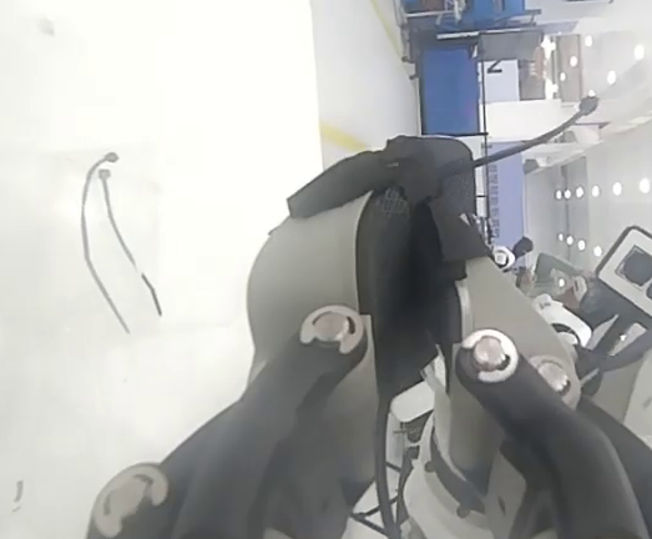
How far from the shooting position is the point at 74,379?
306 millimetres

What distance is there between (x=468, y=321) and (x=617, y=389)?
199mm

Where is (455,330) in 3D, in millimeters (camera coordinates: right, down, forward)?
(25, 11, 101)

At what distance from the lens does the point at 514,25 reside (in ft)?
17.027

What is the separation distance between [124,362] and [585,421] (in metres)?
0.303

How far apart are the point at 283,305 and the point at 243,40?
45.1cm

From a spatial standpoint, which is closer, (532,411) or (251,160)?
(532,411)

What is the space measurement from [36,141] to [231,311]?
0.225 meters

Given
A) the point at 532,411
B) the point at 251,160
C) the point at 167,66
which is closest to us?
the point at 532,411

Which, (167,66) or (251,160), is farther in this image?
(251,160)

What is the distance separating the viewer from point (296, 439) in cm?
8.5

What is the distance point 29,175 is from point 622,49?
23.981ft

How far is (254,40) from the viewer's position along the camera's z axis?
0.530 meters

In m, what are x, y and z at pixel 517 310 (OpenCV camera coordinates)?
(0.037, 0.007, 0.102)

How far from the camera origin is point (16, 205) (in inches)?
10.70

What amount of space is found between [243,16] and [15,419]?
1.237 ft

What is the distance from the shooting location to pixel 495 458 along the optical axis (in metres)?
0.085

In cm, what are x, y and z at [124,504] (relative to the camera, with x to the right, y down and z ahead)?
(-2.4, 2.9, 7.9)

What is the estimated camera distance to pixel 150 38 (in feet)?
1.206

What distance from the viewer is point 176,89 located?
15.65 inches

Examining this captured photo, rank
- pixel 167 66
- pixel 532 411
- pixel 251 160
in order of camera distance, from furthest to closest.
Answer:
pixel 251 160, pixel 167 66, pixel 532 411

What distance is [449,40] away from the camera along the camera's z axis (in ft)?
18.339
